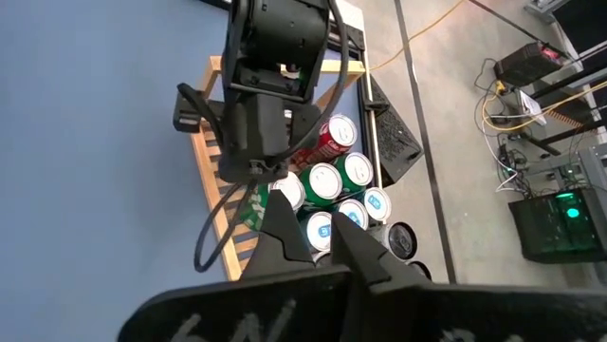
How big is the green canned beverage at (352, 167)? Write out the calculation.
Actual size ≈ 6.0 cm
Edges: (348, 154), (360, 190)
Size in the image = √((360 - 348)² + (190 - 154)²) = 38 px
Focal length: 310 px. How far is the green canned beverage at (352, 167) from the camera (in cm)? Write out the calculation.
Distance from the camera = focal length · actual size / size in the image = 310 · 6.0 / 38 = 48.9 cm
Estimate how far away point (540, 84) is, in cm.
311.1
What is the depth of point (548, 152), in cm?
286.0
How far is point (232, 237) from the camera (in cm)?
47.2
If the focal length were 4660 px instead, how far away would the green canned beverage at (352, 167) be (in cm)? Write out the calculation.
Distance from the camera = focal length · actual size / size in the image = 4660 · 6.0 / 38 = 735.8 cm
